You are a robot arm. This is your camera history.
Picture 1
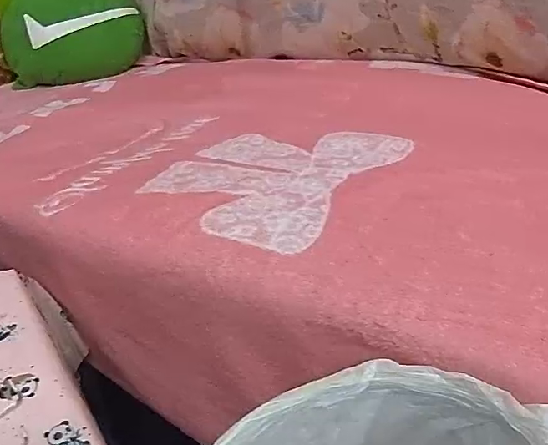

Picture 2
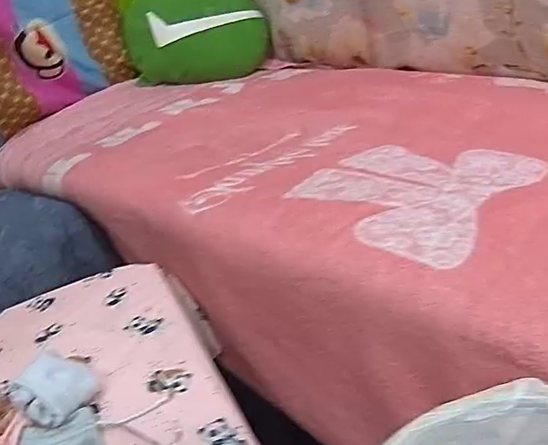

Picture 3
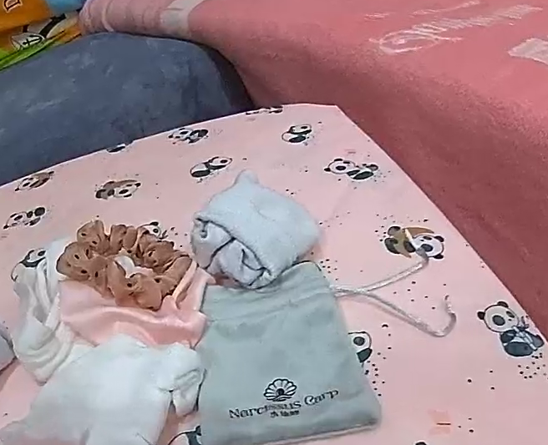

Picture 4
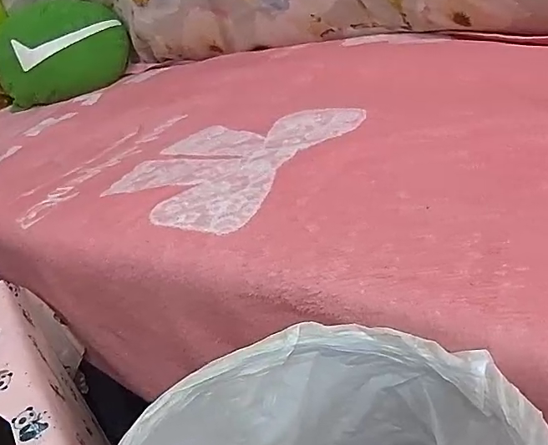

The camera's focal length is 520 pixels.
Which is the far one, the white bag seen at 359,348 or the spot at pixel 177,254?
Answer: the spot at pixel 177,254
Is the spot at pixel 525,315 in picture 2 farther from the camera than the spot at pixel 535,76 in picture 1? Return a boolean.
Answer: false
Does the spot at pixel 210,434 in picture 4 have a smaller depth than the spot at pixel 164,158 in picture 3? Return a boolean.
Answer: true
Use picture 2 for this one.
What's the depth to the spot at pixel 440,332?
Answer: 364 mm
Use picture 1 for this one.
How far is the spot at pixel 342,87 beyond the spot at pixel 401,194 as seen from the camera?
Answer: 318 mm
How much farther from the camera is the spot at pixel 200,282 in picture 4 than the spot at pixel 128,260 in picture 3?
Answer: 116 mm
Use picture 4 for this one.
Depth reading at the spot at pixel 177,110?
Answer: 774 mm
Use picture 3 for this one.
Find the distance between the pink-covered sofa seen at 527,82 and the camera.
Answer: 362 mm
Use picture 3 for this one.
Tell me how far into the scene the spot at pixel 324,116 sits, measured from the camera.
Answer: 442 mm
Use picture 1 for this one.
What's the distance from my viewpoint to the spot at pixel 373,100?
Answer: 723 mm
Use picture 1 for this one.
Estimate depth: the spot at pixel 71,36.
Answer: 1110 mm
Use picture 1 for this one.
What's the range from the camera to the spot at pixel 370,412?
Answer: 320 mm
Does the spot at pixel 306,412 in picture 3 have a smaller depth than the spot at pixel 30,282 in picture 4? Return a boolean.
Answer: true
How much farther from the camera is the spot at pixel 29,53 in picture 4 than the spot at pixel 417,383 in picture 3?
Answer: 930 mm
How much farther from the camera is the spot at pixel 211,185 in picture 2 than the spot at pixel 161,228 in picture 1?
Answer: 152 mm
